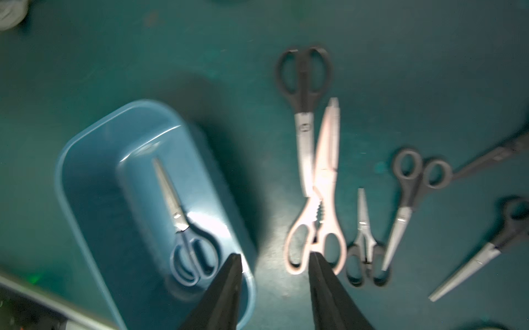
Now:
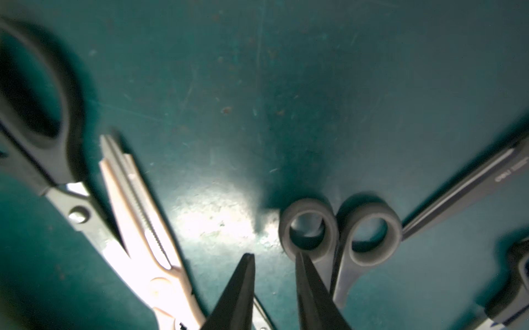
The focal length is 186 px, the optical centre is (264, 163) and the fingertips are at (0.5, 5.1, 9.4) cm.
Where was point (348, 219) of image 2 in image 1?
[428, 161]
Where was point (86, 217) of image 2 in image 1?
[306, 129]
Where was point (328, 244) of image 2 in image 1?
[416, 171]
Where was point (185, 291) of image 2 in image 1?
[333, 181]
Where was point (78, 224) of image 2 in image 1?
[302, 131]
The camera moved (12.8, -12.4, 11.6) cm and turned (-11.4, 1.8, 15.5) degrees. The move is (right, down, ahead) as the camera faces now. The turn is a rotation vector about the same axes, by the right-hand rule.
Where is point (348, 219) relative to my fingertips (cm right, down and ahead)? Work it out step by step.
Same point in image 1: (428, 161)
Lens distortion: small
Without the rotation = (428, 161) rotated by (11.4, -1.8, -15.5) degrees = (414, 80)
Parallax in y = 80 - 219 = -139 px
Pixels from centre = 80 - 163 = -83 px
Depth = (focal length · move down - pixels from centre · move ahead) / parallax = (186 · (-12.4) - (-83) · 11.6) / (-139) = (-2306.4 - (-962.8)) / (-139) = -1343.6 / (-139) = 9.7 cm
Right of the camera ≈ 4.4 cm
Down from the camera ≈ 2.7 cm
From the fingertips = (right, down, depth) - fingertips = (4.4, 2.7, 9.7) - (0.5, 5.1, 9.4) = (3.9, -2.4, 0.3) cm
Would the fingertips close on that exact spot? no
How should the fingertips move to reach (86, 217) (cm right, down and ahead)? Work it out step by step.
Same point in image 1: (306, 129)
Lens distortion: small
Without the rotation = (306, 129) rotated by (11.4, -1.8, -15.5) degrees = (286, 79)
Parallax in x = 286 - 86 = 200 px
Pixels from centre = 286 - 264 = 22 px
Depth = (focal length · move right - pixels from centre · move ahead) / parallax = (186 · 12.8 - 22 · 11.6) / 200 = (2380.8 - 255.2) / 200 = 2125.6 / 200 = 10.6 cm
Right of the camera ≈ -10.2 cm
Down from the camera ≈ 2.9 cm
From the fingertips = (right, down, depth) - fingertips = (-10.2, 2.9, 10.6) - (0.5, 5.1, 9.4) = (-10.7, -2.2, 1.2) cm
Would the fingertips close on that exact spot? no
